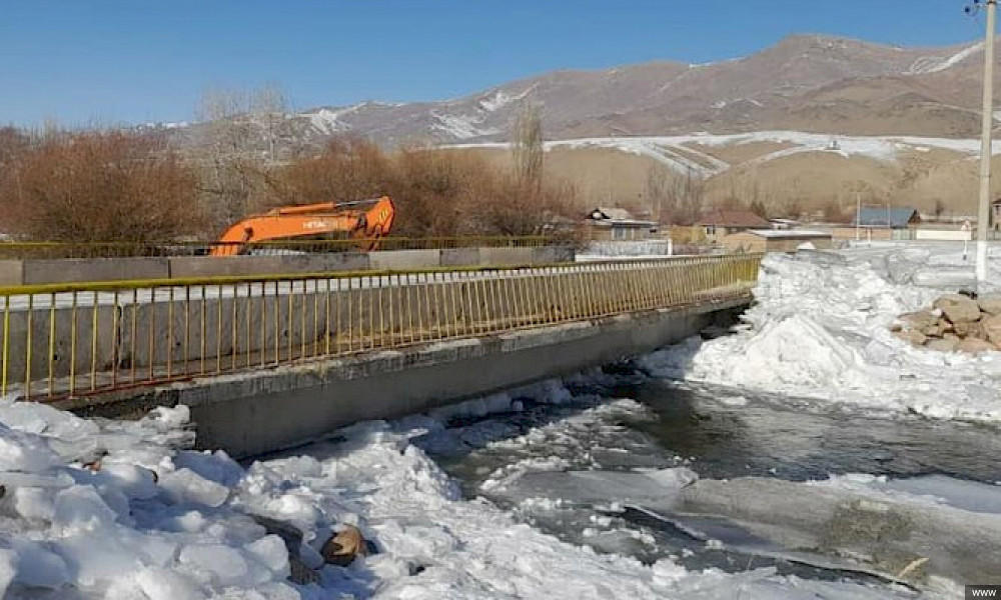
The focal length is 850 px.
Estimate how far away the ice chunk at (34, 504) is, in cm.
519.1
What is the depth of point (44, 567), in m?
4.750
